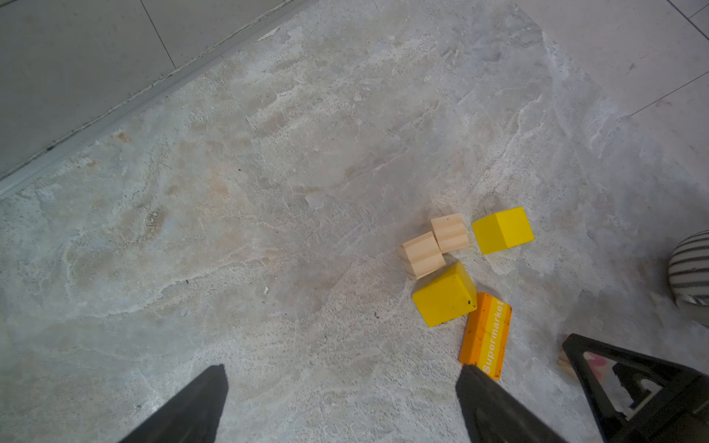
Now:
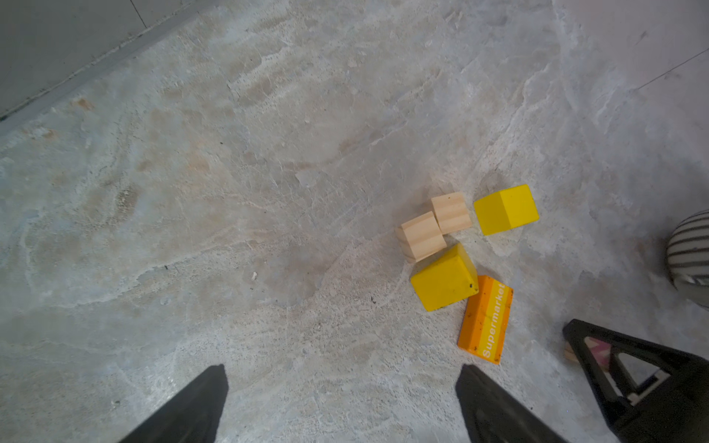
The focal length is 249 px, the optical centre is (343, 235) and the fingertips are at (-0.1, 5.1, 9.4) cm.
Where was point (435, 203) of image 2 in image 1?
[434, 224]
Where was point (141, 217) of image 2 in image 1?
[167, 236]
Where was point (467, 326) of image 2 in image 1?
[467, 342]
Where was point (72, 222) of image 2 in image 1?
[108, 240]
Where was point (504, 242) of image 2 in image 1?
[503, 261]
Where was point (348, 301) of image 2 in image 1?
[353, 316]
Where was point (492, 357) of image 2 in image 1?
[493, 373]
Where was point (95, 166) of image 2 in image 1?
[129, 190]
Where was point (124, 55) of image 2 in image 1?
[156, 92]
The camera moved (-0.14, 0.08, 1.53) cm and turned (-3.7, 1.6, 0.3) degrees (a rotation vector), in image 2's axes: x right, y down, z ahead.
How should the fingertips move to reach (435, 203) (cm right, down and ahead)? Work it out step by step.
Same point in image 1: (434, 224)
Lens distortion: small
With the camera's turn undone = (434, 224) rotated by (3.7, -1.6, -0.3) degrees = (427, 208)
Disparity in x = 427 - 435 = -8 px, too small to triangulate
Depth by eye ≈ 20.3 cm
Right of the camera ≈ 7.5 cm
Down from the camera ≈ -2.4 cm
From the fingertips = (right, down, depth) - fingertips = (7.5, -2.4, 20.3) - (-0.1, 5.1, 9.4) = (7.6, -7.5, 10.9) cm
If I closed now, would that point be between the fingertips? no
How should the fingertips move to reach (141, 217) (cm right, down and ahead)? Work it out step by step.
Same point in image 1: (167, 236)
Lens distortion: small
With the camera's turn undone = (167, 236) rotated by (3.7, -1.6, -0.3) degrees = (156, 221)
Disparity in x = 156 - 141 = 15 px
Pixels from centre = 156 - 343 = -187 px
Depth = (focal length * move right - pixels from centre * move ahead) / disparity = (249 * (-0.14) - (-187) * 1.53) / 15 = (-34.86 - (-286.11)) / 15 = 251.25 / 15 = 16.8 cm
Right of the camera = (x - centre x) * depth / focal length = (141 - 343) * 16.8 / 249 = -13.6 cm
Down from the camera = (y - centre y) * depth / focal length = (217 - 235) * 16.8 / 249 = -1.2 cm
From the fingertips = (right, down, depth) - fingertips = (-13.6, -1.2, 16.8) - (-0.1, 5.1, 9.4) = (-13.5, -6.3, 7.4) cm
If I closed now, would that point be between the fingertips? no
